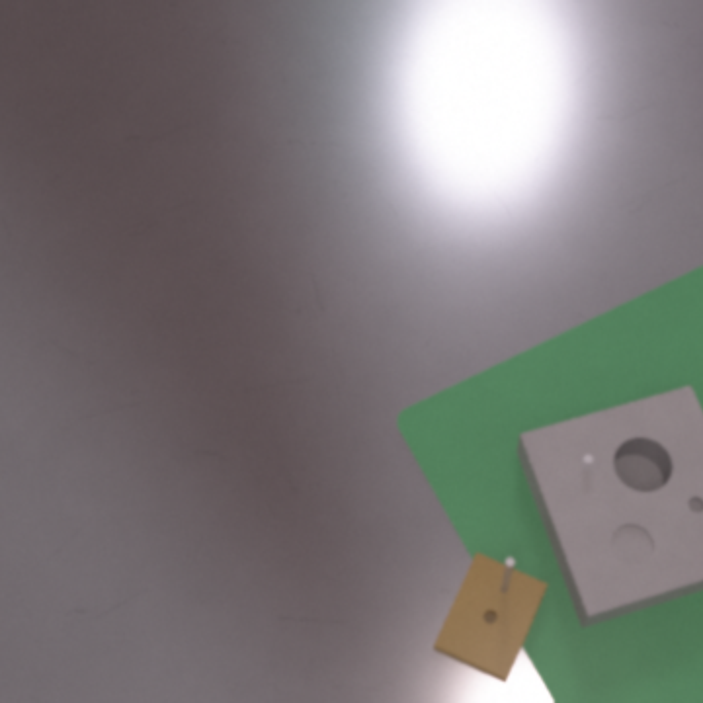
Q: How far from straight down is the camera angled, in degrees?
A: 29
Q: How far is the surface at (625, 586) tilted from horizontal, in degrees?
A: 0
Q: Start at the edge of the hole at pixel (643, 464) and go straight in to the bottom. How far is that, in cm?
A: 3
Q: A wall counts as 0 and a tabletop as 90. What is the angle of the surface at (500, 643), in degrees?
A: 90
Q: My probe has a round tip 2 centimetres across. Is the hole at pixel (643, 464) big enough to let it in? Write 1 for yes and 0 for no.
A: 1
